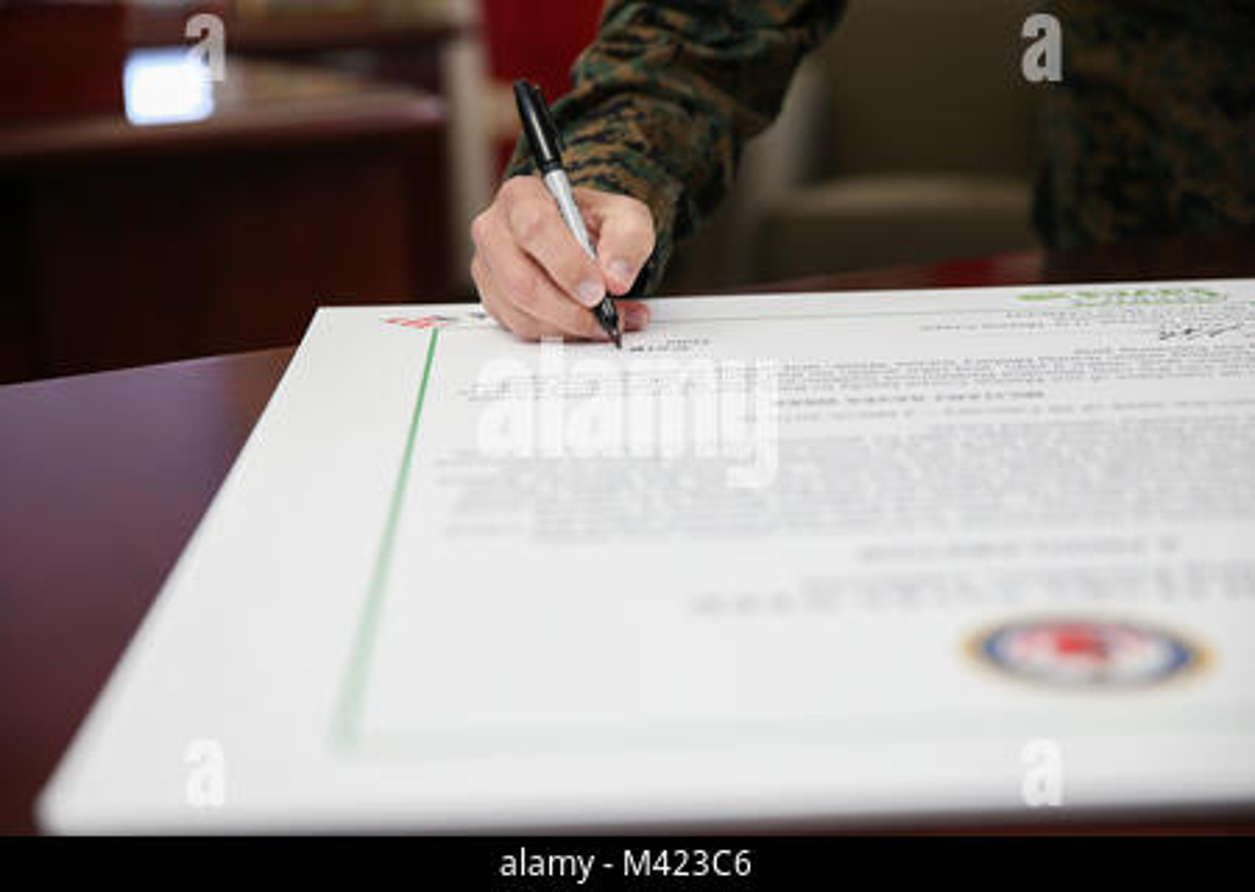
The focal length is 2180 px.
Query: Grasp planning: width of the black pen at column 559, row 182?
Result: Somewhere near 1.0 centimetres.
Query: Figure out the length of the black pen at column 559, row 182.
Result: Around 13.0 centimetres long.
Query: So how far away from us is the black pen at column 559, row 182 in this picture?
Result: It's about 98.2 centimetres away.
